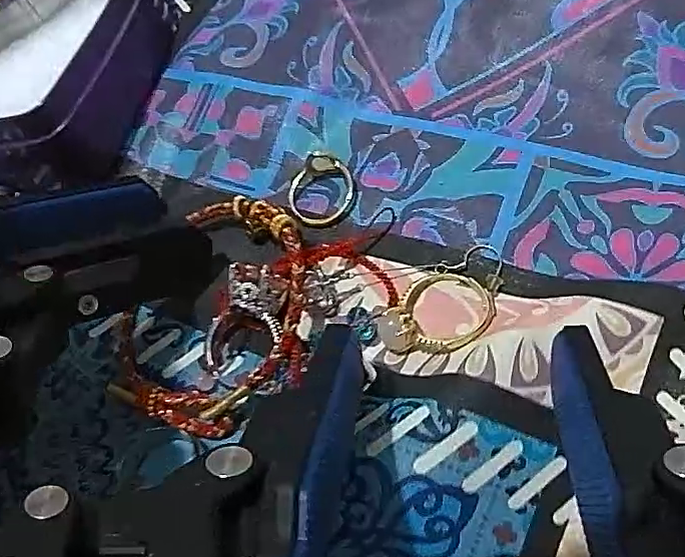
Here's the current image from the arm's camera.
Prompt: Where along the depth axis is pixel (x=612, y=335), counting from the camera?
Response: 4.8 inches.

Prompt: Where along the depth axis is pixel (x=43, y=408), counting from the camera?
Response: 5.9 inches.

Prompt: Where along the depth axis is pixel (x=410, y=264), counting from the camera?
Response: 5.8 inches.

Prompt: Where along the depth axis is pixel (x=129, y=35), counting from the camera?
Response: 7.3 inches.

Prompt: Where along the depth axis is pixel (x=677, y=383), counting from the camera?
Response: 4.5 inches.

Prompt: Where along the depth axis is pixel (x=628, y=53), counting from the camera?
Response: 5.8 inches.

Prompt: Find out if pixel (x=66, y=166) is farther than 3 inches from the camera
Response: Yes.

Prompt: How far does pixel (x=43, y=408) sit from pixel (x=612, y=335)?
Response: 5.6 inches.

